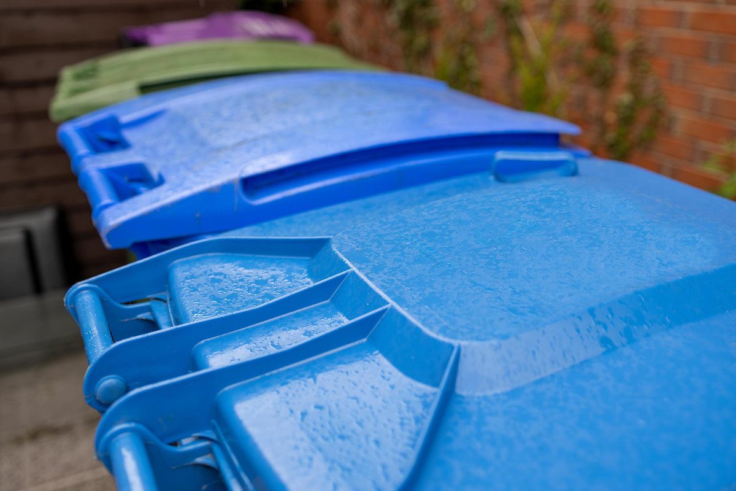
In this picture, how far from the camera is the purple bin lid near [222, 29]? Approx. 2560 millimetres.
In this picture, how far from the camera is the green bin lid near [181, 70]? Approx. 1981 millimetres.
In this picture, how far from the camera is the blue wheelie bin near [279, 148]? Approx. 1410 millimetres.
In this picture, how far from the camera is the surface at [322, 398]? Approx. 1072 millimetres.
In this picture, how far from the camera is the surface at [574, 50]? Approx. 1961 millimetres.
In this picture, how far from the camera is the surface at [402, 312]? Approx. 1101 millimetres.
